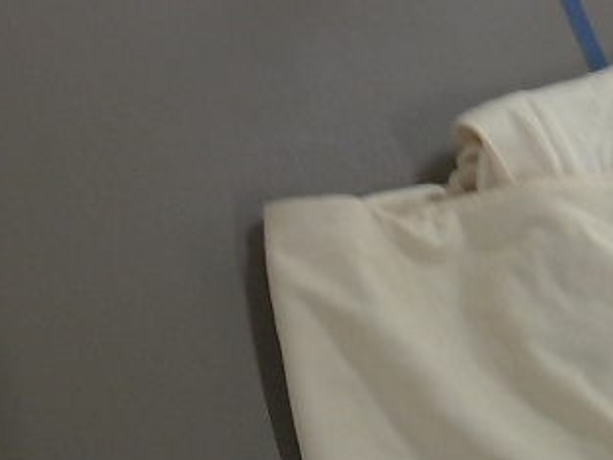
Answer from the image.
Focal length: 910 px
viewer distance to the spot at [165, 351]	279mm
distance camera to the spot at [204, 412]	276mm
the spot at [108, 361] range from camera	272mm
